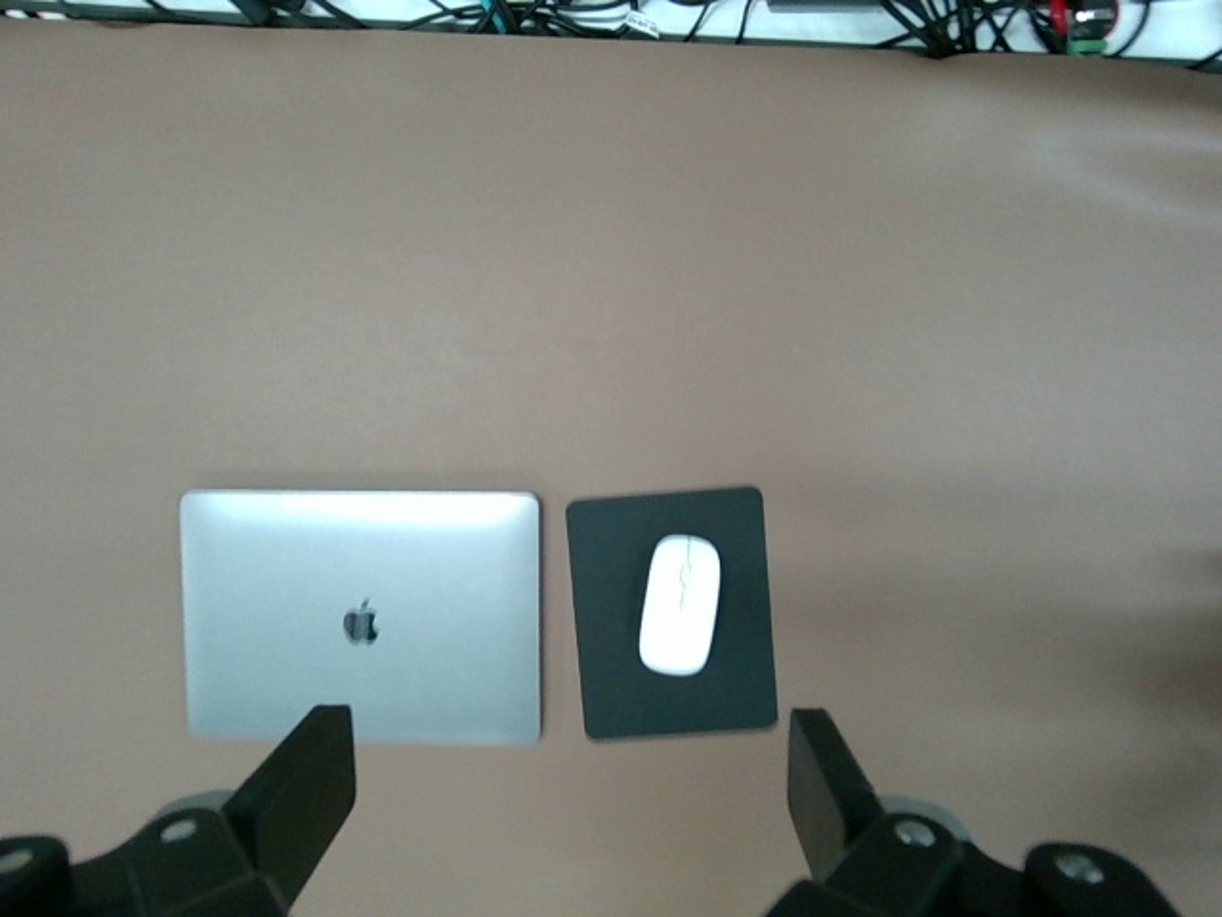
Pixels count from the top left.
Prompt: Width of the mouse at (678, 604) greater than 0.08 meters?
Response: No

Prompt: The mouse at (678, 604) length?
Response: ~0.117 meters

